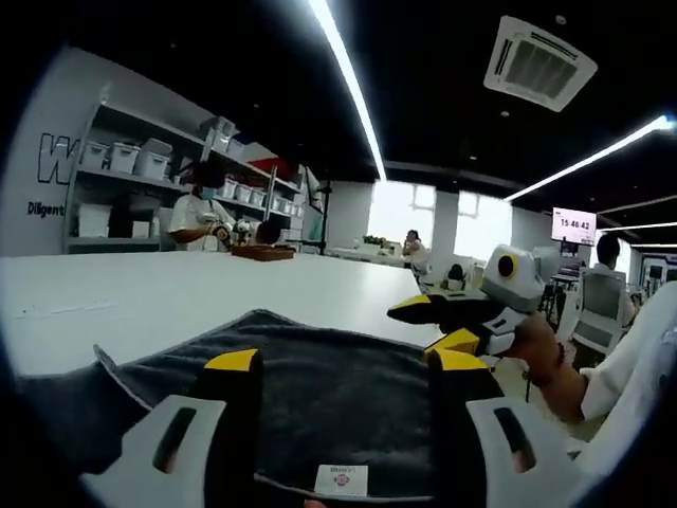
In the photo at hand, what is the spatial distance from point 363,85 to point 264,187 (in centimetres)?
239.4

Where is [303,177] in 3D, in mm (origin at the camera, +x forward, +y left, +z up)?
(4894, 895, 1749)

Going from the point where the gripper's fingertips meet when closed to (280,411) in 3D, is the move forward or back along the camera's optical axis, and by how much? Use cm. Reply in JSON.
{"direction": "forward", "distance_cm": 3.8}

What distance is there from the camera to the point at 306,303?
525 millimetres

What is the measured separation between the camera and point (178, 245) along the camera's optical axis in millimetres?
1210

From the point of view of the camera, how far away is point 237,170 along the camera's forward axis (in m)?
3.06

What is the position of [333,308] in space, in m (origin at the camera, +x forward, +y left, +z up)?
(0.518, 0.020, -0.129)

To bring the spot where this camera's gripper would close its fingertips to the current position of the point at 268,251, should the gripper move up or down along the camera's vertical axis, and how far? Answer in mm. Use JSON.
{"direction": "up", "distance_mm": 62}

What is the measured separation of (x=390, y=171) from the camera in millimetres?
5285

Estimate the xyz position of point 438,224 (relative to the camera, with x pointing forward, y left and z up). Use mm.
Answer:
(5504, -2541, 755)

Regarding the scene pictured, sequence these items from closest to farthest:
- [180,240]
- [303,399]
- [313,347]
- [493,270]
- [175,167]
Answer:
1. [303,399]
2. [493,270]
3. [313,347]
4. [180,240]
5. [175,167]

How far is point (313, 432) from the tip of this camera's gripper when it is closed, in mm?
103

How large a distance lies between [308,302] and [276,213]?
3.46 metres

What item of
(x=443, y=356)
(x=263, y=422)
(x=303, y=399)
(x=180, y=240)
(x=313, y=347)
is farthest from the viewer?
(x=180, y=240)

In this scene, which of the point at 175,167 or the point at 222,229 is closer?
the point at 222,229

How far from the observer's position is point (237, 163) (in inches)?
106.16

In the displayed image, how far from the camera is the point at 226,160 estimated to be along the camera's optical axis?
2.53 metres

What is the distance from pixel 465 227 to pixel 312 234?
16.031ft

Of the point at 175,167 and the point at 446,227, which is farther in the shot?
the point at 446,227

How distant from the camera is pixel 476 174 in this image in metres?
4.28

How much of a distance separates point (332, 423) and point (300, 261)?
1.17m

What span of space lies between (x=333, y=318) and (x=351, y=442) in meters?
0.32

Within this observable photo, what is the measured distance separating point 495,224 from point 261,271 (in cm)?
639.2

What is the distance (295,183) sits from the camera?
466.5 cm

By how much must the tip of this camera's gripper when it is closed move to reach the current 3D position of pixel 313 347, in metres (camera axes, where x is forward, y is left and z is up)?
(0.179, 0.039, -0.086)

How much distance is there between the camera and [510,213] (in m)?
5.09
